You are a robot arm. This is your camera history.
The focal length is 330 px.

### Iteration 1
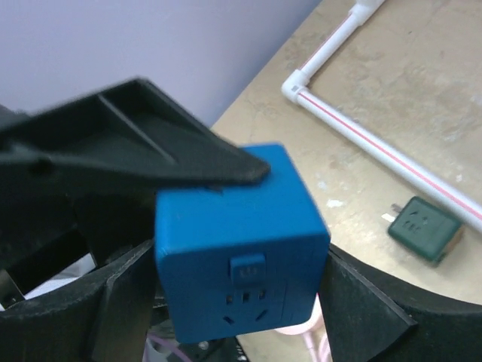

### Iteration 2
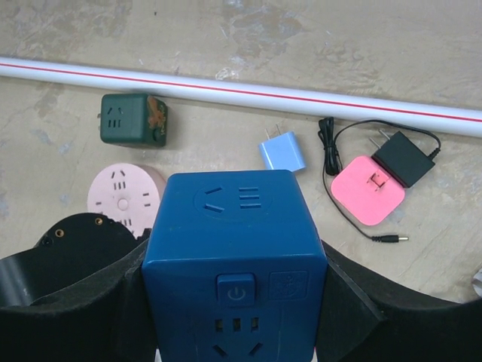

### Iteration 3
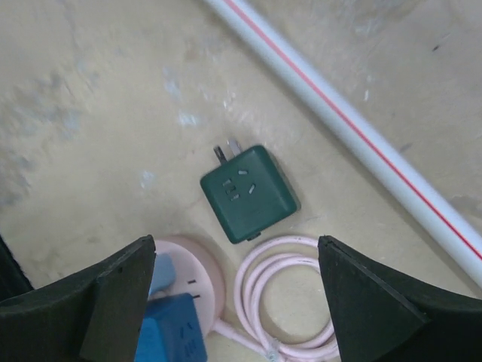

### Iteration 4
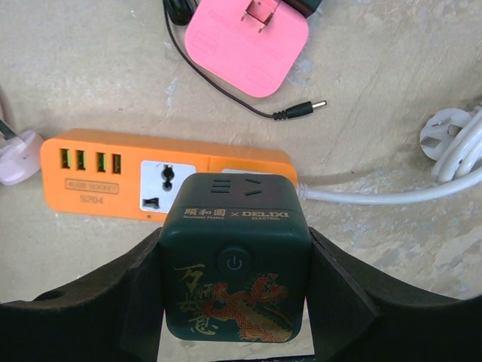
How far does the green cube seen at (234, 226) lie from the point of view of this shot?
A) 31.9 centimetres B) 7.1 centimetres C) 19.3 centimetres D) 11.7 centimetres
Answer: D
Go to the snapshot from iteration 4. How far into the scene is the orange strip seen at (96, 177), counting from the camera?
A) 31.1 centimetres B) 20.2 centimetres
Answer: B
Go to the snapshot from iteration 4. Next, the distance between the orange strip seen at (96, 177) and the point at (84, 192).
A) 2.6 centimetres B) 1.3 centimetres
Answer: B
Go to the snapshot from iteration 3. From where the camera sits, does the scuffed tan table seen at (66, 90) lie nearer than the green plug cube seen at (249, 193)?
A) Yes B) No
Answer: B
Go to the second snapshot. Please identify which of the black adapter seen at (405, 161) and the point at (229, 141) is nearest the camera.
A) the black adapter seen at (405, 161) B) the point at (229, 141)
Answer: A
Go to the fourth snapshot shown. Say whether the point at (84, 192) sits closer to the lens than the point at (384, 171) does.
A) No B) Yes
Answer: B
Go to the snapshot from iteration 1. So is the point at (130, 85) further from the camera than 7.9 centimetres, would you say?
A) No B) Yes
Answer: B
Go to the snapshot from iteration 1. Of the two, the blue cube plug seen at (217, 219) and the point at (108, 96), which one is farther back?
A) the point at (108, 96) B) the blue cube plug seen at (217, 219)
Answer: A
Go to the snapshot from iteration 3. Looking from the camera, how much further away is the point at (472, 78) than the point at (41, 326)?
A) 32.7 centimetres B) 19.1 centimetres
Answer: B
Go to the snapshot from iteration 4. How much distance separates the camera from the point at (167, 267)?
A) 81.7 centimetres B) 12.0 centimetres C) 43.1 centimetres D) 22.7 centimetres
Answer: B
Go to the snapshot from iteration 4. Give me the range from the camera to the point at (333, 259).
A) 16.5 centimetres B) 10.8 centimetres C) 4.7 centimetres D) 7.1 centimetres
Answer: B
